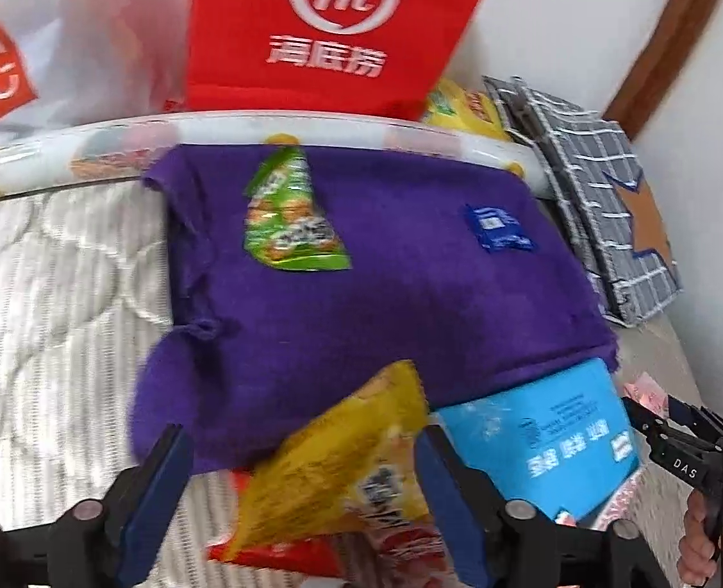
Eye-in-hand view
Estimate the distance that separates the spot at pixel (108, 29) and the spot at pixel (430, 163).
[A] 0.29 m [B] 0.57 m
A
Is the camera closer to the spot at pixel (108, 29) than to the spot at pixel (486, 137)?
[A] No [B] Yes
B
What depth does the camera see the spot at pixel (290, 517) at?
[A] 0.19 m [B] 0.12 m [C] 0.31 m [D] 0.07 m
B
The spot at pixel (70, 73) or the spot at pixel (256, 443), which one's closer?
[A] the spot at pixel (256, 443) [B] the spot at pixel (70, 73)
A
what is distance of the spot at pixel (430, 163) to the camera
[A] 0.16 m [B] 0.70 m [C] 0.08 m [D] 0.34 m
D
